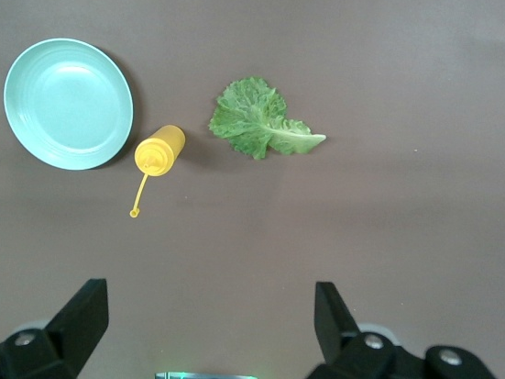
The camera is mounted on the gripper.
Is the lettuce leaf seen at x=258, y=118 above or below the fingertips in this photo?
Above

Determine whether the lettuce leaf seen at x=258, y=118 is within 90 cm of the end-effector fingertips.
Yep

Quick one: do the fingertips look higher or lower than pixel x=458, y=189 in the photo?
Lower

